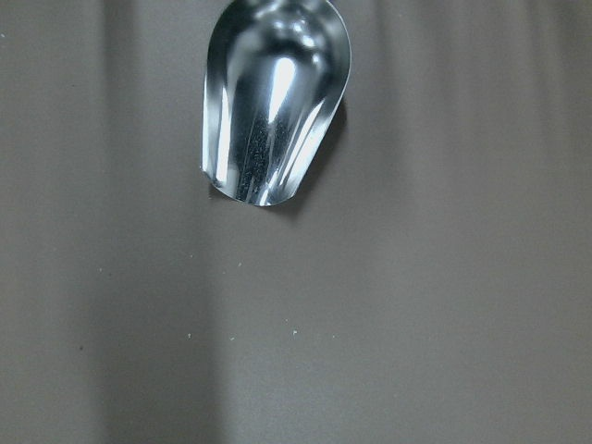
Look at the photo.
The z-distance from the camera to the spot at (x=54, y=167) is 31.2 centimeters.
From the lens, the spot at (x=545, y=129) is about 32.8 centimeters away.
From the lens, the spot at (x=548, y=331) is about 32.2 centimeters away.
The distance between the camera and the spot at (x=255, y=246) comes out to 31.6 centimeters.
